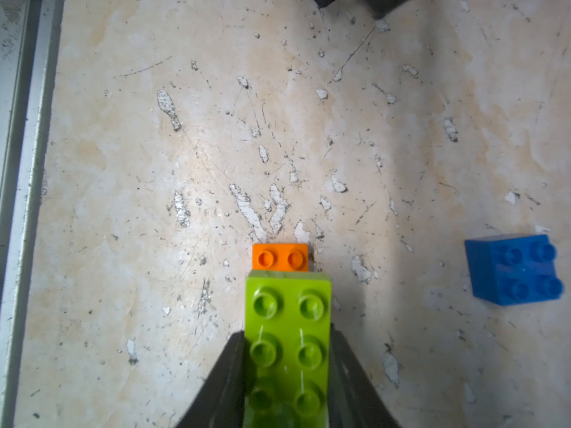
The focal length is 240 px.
[request] depth of the lime-green brick located at (288, 333)
[reply] Approx. 8.4 centimeters.
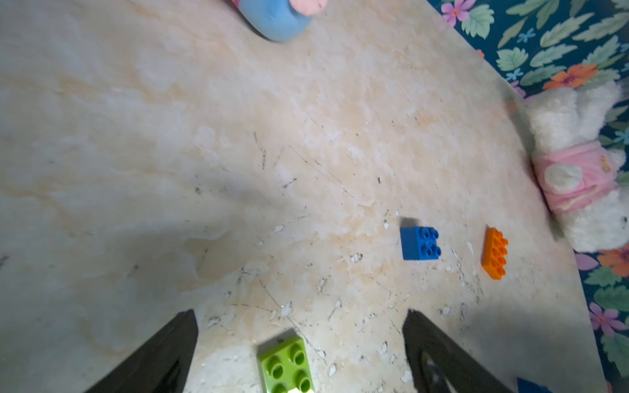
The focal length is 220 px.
[request] depth of the green brick located at (286, 363)
[reply] Approx. 14.5 centimeters.
